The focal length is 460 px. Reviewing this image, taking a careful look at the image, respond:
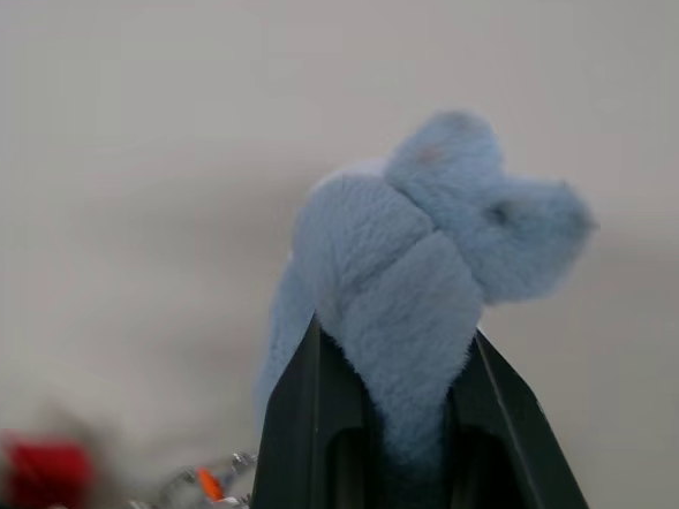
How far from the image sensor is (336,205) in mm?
74

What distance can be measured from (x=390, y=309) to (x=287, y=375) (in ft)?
0.057

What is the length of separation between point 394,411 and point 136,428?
126 millimetres

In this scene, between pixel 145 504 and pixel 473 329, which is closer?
pixel 473 329

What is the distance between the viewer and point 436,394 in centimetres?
6.3

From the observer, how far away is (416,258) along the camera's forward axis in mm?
65

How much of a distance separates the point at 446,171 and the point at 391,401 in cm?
3.7

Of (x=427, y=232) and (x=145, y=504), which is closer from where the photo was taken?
(x=427, y=232)

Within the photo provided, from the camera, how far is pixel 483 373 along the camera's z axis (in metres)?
0.064

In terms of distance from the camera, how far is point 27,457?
0.150m

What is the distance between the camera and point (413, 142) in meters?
0.080

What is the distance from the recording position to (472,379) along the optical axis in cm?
6.3

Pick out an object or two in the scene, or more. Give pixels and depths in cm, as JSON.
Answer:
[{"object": "small blue plush toy", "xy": [436, 240], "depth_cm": 6.7}]

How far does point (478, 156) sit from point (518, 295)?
2.3 centimetres

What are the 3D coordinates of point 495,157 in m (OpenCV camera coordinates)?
(0.026, -0.016, 0.076)

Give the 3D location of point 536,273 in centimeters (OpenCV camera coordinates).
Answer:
(3.0, 0.3, 6.9)

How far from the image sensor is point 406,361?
6.3 centimetres
